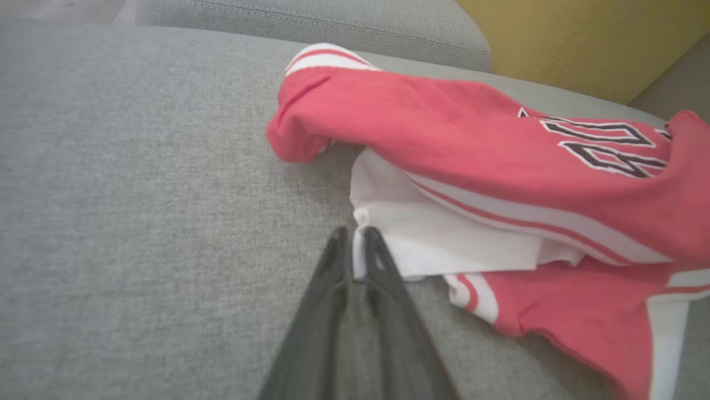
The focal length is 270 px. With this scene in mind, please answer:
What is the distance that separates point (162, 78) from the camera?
0.137 m

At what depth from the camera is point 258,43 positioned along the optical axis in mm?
193

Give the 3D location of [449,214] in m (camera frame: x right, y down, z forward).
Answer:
(0.036, 0.001, 0.104)

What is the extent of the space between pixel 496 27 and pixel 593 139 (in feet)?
1.716

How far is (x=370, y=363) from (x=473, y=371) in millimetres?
35

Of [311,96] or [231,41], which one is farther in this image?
[231,41]

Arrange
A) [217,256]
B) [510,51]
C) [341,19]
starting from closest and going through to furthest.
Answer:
[217,256] → [341,19] → [510,51]

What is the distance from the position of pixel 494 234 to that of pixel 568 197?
0.027 metres

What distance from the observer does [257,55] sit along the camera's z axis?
0.580ft

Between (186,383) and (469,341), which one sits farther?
(469,341)

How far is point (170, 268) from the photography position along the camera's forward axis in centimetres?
8.2

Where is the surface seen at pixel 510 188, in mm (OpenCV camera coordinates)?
(49, -8, 84)

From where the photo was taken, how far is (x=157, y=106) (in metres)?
0.123

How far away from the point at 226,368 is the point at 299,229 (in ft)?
0.159

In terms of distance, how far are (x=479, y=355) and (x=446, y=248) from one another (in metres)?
0.037

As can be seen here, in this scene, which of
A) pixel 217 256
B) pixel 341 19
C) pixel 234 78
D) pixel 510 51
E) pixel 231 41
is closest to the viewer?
pixel 217 256

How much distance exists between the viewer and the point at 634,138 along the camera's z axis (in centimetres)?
12.4

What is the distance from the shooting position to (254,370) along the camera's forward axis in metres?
0.073

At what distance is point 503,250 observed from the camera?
0.100 meters

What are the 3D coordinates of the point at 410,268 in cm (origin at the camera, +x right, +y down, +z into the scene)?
(2.0, 2.0, 9.8)

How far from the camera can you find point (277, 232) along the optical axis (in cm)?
9.8

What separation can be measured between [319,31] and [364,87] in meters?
0.318

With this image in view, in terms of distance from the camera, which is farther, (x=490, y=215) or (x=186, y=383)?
(x=490, y=215)
